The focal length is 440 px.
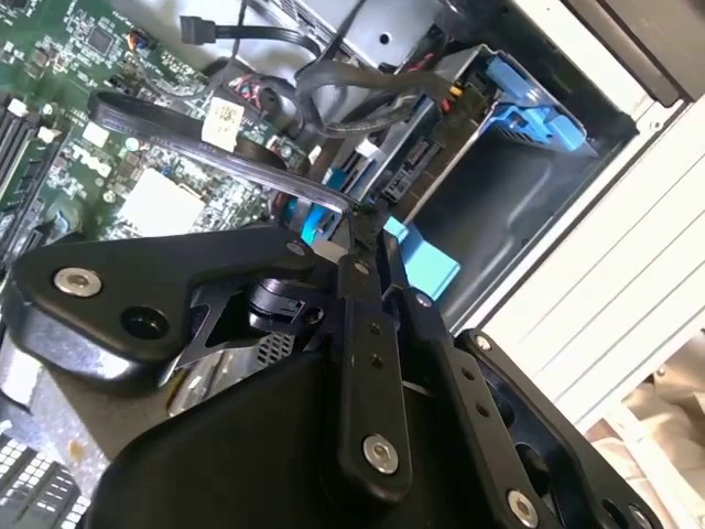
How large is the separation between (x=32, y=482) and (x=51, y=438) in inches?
12.30

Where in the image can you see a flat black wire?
(144, 120)

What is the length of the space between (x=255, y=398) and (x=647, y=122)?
0.173 metres

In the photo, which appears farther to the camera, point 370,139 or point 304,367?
point 370,139

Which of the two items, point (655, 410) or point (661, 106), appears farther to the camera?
point (655, 410)

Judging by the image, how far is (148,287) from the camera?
7.5 centimetres

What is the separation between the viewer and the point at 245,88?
279 mm

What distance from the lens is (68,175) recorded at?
29.4 cm

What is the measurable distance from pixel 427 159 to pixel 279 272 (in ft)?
0.339

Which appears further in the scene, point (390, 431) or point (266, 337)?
point (266, 337)

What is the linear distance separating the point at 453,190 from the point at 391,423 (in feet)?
0.780

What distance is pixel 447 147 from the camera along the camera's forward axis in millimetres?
176

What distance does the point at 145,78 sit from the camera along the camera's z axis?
0.276 meters

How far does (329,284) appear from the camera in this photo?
11.2cm

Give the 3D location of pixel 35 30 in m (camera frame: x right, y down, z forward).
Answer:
(-0.192, -0.142, 0.263)

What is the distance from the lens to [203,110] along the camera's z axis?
286 millimetres

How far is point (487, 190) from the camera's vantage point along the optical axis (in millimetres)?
250

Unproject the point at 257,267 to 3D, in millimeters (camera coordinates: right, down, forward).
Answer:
(-21, 1, 96)
